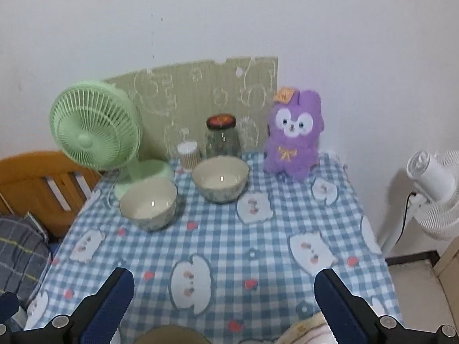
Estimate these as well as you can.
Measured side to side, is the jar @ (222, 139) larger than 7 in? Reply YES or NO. NO
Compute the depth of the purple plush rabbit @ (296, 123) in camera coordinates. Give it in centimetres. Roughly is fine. Approximately 52 cm
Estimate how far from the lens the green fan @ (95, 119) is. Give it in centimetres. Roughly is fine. Approximately 38 cm
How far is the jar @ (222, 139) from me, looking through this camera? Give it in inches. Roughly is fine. Approximately 22 in
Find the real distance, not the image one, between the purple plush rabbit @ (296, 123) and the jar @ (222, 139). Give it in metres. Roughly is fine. Approximately 0.18 m
